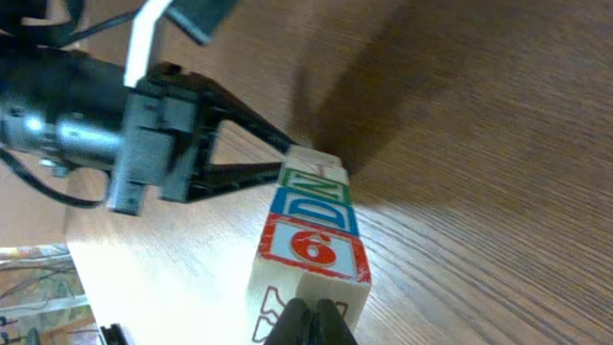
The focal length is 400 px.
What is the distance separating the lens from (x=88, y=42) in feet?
2.157

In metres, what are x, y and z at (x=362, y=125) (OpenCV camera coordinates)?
(0.031, -0.027, 0.224)

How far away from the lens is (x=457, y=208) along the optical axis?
0.597 feet

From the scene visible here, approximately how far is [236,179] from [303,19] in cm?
11.7

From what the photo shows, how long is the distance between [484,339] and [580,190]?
0.074 meters

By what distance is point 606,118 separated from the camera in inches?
5.56

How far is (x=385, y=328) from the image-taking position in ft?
0.688

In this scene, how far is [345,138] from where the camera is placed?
0.233m

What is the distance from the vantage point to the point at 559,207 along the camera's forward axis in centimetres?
15.1

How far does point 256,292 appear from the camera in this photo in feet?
0.323

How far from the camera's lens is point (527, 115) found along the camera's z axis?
161mm

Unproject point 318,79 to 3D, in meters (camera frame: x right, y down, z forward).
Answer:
(0.007, -0.058, 0.251)

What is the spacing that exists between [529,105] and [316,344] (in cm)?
13.6

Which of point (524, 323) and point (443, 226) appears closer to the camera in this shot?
point (524, 323)

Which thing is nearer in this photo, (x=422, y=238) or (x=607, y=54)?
(x=607, y=54)

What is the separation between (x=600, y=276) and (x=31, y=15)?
0.866 feet

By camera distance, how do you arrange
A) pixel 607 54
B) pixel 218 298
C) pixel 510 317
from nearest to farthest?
pixel 607 54, pixel 510 317, pixel 218 298

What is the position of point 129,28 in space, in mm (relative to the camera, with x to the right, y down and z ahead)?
(-228, -185, 514)

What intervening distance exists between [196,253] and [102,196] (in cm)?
29.5

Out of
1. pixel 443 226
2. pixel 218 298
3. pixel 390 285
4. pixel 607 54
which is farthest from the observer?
pixel 218 298

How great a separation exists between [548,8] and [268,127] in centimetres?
14.4

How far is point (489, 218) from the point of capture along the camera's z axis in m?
0.171
